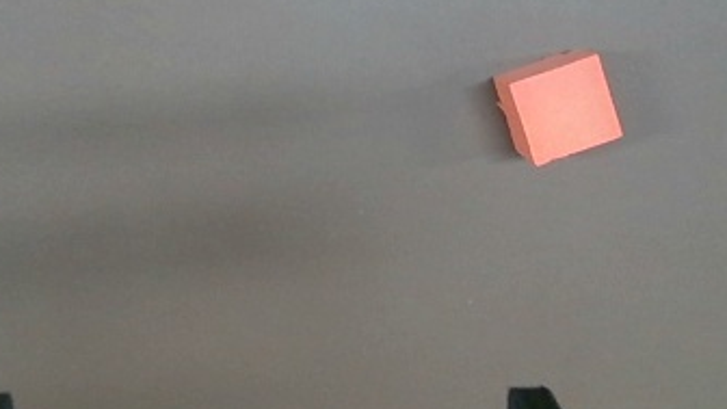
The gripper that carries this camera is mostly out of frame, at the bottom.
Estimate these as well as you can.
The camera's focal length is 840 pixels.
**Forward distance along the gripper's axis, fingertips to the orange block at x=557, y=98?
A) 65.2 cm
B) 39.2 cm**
B)

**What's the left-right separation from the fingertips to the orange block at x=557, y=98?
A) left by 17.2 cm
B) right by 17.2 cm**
B)

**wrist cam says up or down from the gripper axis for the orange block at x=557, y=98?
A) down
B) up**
B)

